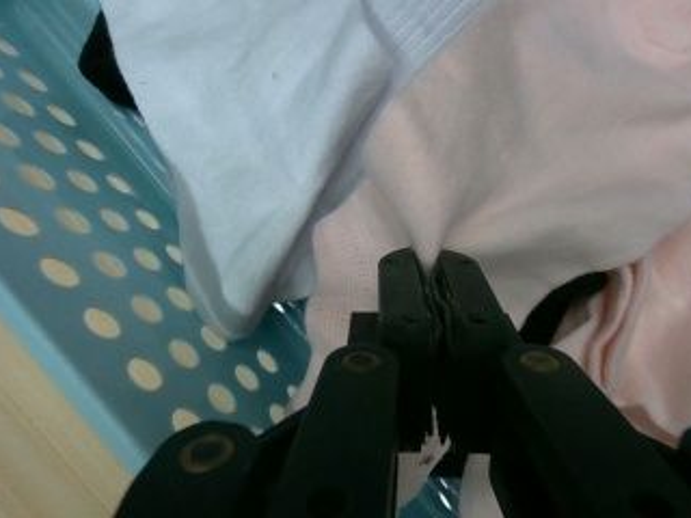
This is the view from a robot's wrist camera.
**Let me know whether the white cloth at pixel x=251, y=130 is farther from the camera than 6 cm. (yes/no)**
Yes.

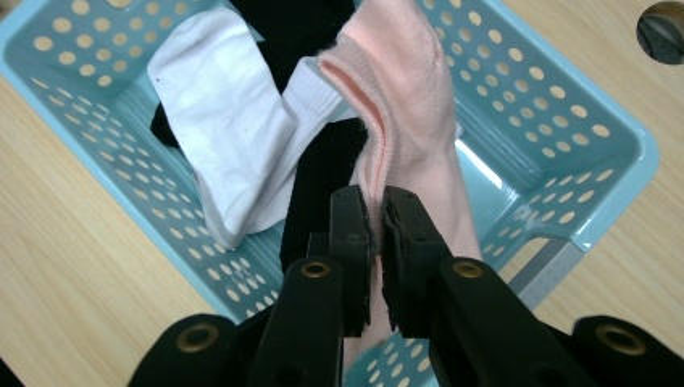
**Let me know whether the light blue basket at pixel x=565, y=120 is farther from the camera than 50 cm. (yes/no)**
No.

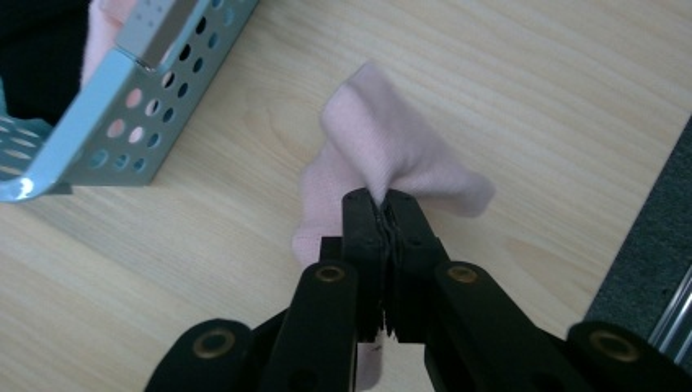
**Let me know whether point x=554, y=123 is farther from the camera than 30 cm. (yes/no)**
No.

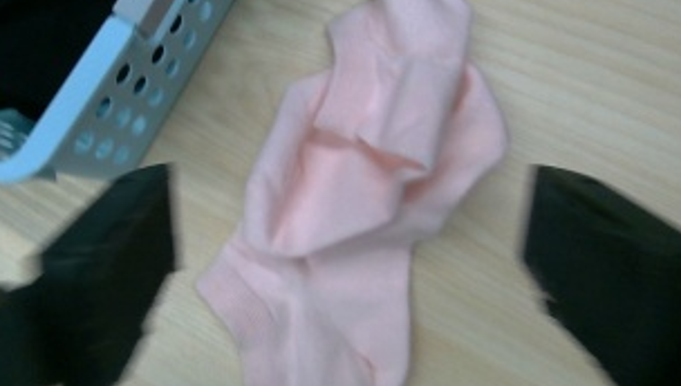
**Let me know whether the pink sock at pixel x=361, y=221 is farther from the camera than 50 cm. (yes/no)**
No.

